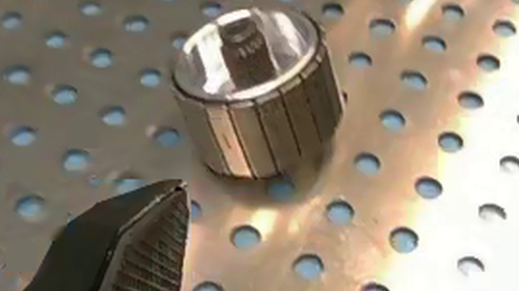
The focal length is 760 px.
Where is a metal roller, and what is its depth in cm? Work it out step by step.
Location: (257, 91)
Edge pixels: (230, 11), (284, 170)
Span in pixels = √((284 - 230)² + (170 - 11)²) = 168 px
True span ≈ 4.6 cm
Distance = focal length × true span / span in pixels = 760 × 4.6 / 168 = 20.8 cm
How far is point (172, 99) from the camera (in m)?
0.228
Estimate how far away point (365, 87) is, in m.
0.232
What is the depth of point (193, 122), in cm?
20.0
